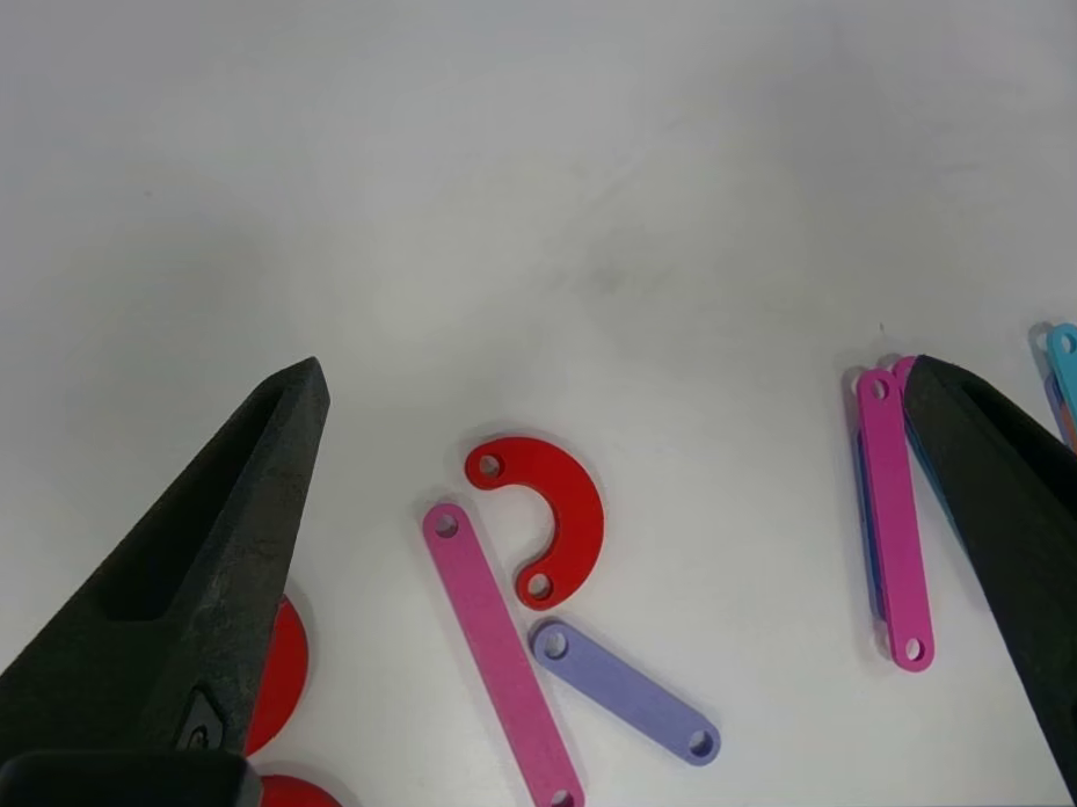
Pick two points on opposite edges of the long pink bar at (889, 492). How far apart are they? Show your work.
Real size ≈ 13.0 cm
Edges: (874, 369), (913, 670)
Size in the image = √((913 − 874)² + (670 − 369)²) = 304 px
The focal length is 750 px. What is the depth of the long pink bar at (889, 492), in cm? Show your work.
Depth = focal length × real size ÷ size in the image = 750 × 13.0 ÷ 304 = 32.1 cm
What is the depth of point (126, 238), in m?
0.281
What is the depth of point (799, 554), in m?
0.322
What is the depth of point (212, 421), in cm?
27.7
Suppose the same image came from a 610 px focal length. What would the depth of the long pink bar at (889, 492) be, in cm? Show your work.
Depth = focal length × real size ÷ size in the image = 610 × 13.0 ÷ 304 = 26.1 cm
